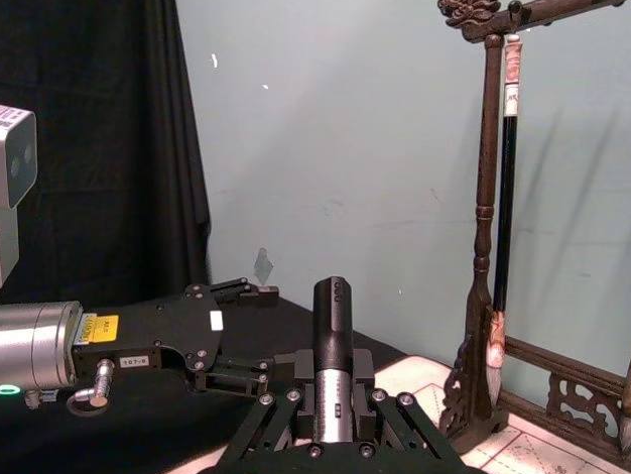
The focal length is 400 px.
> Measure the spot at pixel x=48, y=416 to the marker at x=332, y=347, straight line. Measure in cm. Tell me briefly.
Around 38.8 centimetres.
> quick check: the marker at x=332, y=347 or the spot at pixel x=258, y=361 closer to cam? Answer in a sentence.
The marker at x=332, y=347 is closer.
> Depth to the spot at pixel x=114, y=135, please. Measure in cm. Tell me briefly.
81.8 centimetres, roughly.
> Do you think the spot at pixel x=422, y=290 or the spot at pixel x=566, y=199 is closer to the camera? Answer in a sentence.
The spot at pixel x=566, y=199 is in front.
